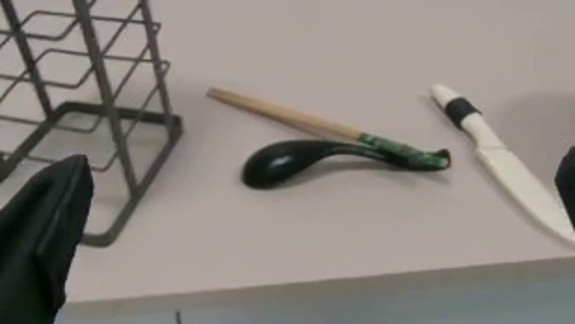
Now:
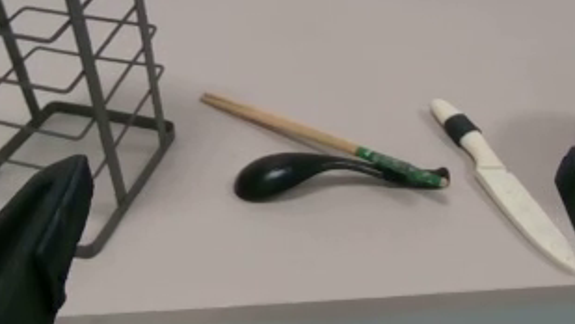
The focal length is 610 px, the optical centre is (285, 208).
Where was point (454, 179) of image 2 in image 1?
[456, 160]
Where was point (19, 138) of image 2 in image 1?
[37, 135]
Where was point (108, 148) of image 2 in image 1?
[119, 141]
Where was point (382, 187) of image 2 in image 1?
[384, 170]
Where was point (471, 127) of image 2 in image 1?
[471, 110]
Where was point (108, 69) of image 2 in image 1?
[116, 67]
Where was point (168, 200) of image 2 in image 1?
[178, 190]
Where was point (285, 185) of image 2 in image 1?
[290, 171]
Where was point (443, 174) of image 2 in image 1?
[444, 155]
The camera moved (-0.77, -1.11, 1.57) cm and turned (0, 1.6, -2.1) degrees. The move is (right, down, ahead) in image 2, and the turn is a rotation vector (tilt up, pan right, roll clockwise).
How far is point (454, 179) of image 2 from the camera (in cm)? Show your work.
Match in image 1: (456, 160)
Lens distortion: small
With the camera's turn undone = (456, 160) rotated by (0, -1.6, 2.1) degrees = (439, 166)
Shift in x = 439 - 454 = -15 px
Pixels from centre = 439 - 285 = 154 px
Depth = (focal length · move right - pixels from centre · move ahead) / shift = (610 · (-0.77) - 154 · 1.57) / (-15) = (-469.7 - 241.78) / (-15) = -711.48 / (-15) = 47.4 cm
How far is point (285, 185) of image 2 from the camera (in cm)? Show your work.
Match in image 1: (290, 171)
Lens distortion: small
With the camera's turn undone = (290, 171) rotated by (0, -1.6, 2.1) degrees = (274, 171)
Shift in y = 171 - 185 = -14 px
Pixels from centre = 171 - 208 = -37 px
Depth = (focal length · move down - pixels from centre · move ahead) / shift = (610 · (-1.11) - (-37) · 1.57) / (-14) = (-677.1 - (-58.09)) / (-14) = -619.01 / (-14) = 44.2 cm
